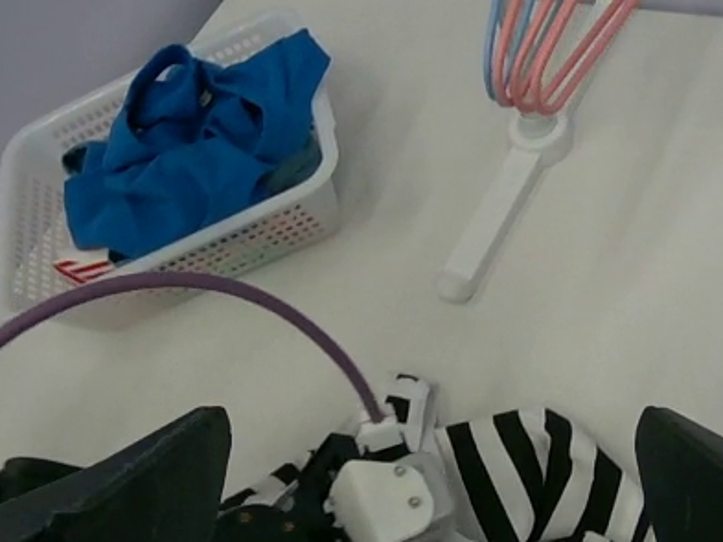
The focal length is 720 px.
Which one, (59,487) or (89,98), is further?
(89,98)

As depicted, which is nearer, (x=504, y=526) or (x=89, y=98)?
(x=504, y=526)

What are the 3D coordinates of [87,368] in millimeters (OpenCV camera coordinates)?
(-271, 99, 743)

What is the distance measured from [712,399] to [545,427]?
12.4cm

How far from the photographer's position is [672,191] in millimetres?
594

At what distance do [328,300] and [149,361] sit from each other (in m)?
0.189

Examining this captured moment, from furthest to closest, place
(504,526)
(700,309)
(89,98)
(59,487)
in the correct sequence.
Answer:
(89,98)
(700,309)
(504,526)
(59,487)

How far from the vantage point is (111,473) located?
10.7 centimetres

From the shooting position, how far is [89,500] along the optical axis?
9.5 cm

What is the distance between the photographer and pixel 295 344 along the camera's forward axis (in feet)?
2.164

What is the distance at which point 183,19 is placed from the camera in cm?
102.7

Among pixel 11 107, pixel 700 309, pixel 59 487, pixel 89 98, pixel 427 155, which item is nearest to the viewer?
pixel 59 487

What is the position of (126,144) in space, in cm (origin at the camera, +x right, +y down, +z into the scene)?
(-19.9, -10.7, 64.8)

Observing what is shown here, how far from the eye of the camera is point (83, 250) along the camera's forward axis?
71.1cm

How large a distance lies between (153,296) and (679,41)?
0.562 meters

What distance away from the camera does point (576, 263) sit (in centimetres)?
59.2

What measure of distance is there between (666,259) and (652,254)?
0.013 meters

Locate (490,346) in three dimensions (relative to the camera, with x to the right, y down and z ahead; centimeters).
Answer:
(10.6, 6.2, 58.3)

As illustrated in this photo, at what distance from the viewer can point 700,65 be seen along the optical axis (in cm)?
65.3

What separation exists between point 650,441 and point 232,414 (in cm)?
54.7

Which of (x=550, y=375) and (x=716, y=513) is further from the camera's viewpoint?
(x=550, y=375)

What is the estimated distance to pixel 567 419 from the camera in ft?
1.712

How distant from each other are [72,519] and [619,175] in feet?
1.986
